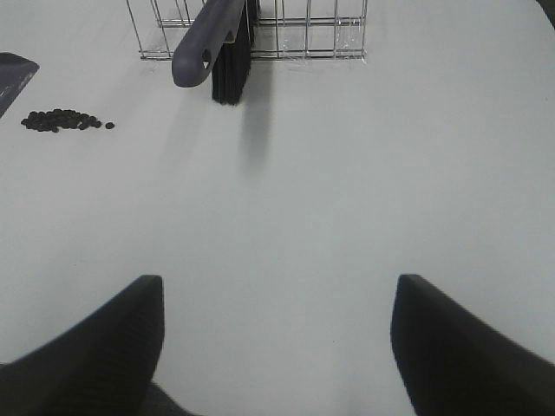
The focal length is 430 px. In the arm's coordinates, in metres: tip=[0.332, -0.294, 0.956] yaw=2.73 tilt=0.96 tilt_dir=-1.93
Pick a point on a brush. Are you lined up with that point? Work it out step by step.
Brush: pixel (217, 40)
Where the gripper would land if lowered vertically: below the image
Error right in the image ≈ -0.057 m
Error up in the image ≈ 0.285 m
Image right, in the arm's axes = (cos(yaw), sin(yaw)) = (cos(2.73), sin(2.73)) = (-0.916, 0.400)
Image up, in the arm's axes = (-sin(yaw), cos(yaw)) = (-0.400, -0.916)
Move = error right · image right + error up · image up = -0.057 · (-0.916, 0.400) + 0.285 · (-0.400, -0.916) = (-0.062, -0.284) m
Goal = tip + move = (0.332, -0.294) + (-0.062, -0.284) = (0.270, -0.578) m
Length of the move = √((-0.062)² + (-0.284)²) = 0.291 m
Lined up (within 0.02 m)? 0.291 ≥ 0.02, so no
